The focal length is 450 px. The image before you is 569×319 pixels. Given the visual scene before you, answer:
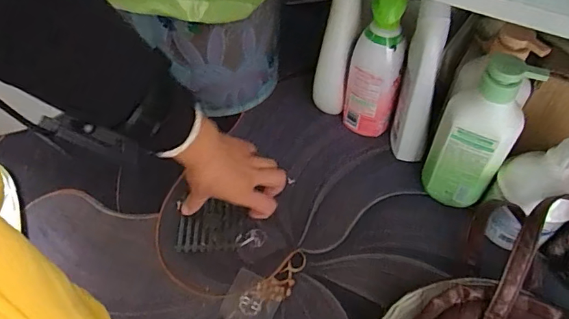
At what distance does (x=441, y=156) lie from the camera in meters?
0.509

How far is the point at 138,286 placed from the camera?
51.4 centimetres

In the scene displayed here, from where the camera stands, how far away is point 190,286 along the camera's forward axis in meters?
0.512

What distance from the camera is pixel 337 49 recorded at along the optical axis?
0.593 metres

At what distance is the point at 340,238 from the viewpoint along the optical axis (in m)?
0.551

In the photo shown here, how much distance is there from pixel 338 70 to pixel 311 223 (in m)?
0.212

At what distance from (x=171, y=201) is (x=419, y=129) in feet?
1.097

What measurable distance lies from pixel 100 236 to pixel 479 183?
1.492 feet

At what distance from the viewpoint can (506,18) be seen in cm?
32.3

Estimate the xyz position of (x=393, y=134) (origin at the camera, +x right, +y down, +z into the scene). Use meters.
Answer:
(0.151, -0.035, 0.619)

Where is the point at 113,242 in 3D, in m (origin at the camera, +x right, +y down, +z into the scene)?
(-0.207, 0.101, 0.543)

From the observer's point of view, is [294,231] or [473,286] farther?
[294,231]

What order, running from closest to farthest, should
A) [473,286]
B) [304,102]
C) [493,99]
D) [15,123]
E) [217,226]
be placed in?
[15,123] → [493,99] → [473,286] → [217,226] → [304,102]

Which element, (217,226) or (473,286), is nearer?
(473,286)

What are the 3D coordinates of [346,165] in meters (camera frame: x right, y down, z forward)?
(0.086, 0.009, 0.620)

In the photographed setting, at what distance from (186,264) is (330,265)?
17.0 centimetres

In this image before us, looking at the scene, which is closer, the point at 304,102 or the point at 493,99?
the point at 493,99

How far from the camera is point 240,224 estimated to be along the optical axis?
0.549 meters

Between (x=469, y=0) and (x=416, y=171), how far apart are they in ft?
1.041

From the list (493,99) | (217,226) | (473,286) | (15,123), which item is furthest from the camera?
(217,226)

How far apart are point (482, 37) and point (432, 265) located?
28.2cm

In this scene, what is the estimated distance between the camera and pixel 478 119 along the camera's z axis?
1.499 feet

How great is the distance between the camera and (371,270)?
0.522m
